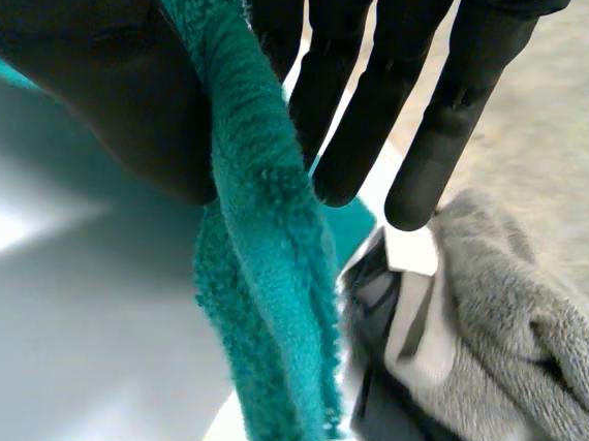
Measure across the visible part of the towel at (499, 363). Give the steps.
True size ≈ 9.4 cm
Edge pixels: (436, 419), (579, 294)
Size in the image = √((579 − 436)² + (419 − 294)²) = 190 px
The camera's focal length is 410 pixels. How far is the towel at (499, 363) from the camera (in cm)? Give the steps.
Distance from the camera = focal length × true size ÷ size in the image = 410 × 9.4 ÷ 190 = 20.3 cm
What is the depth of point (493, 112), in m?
0.56
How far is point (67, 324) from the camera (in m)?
0.16
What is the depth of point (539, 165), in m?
0.56
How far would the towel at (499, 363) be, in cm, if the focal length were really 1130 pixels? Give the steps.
Distance from the camera = focal length × true size ÷ size in the image = 1130 × 9.4 ÷ 190 = 55.9 cm
